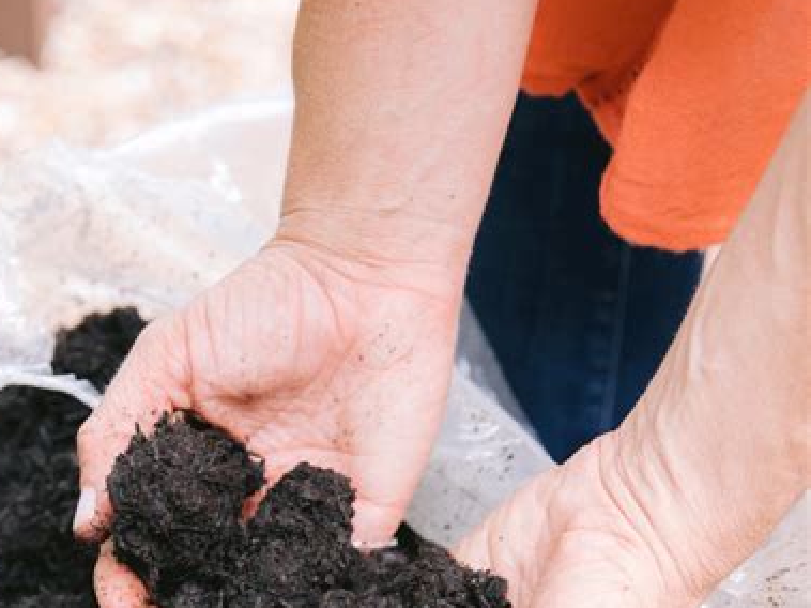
**Question:** Where along the depth axis is the blue jeans, counting from the camera?
(A) 1.3 m
(B) 2.1 m
**Answer:** (A) 1.3 m

